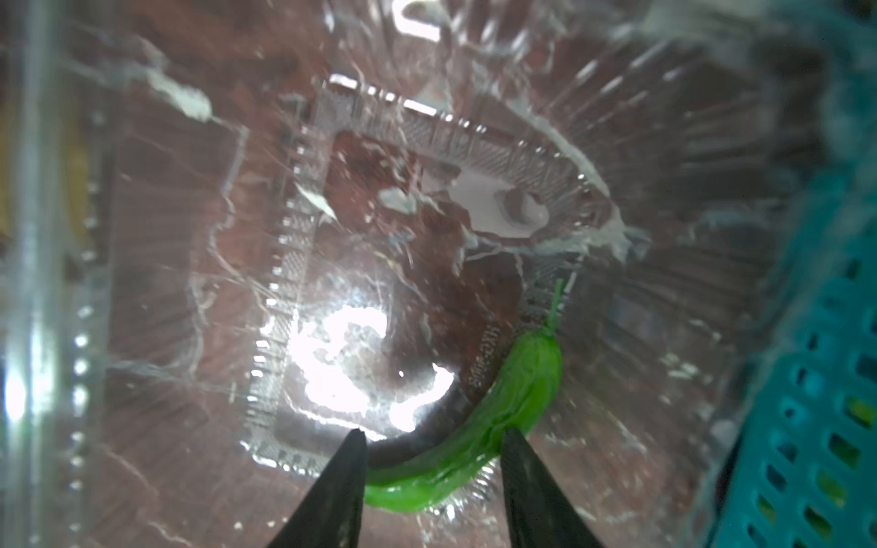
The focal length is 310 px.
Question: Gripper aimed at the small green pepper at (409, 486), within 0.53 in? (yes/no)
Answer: No

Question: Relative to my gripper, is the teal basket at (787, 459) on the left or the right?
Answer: Right for the teal basket at (787, 459).

